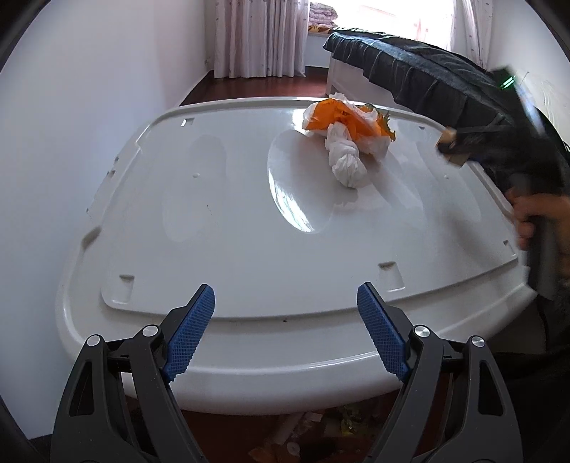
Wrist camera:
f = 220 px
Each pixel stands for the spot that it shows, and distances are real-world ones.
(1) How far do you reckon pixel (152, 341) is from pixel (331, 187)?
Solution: 8.3 inches.
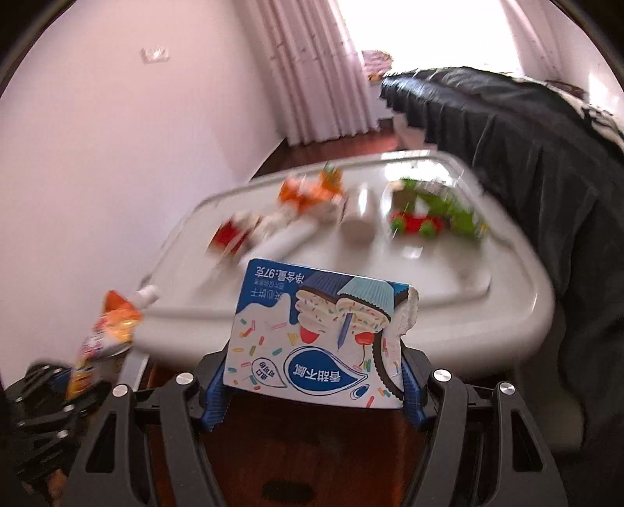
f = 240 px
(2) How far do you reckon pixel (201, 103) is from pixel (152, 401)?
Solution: 51.2 inches.
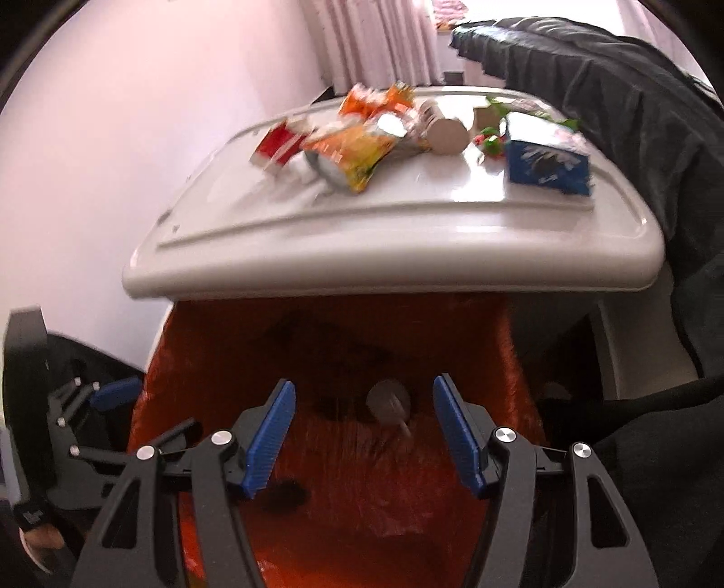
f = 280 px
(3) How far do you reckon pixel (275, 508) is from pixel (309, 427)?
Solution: 6.6 inches.
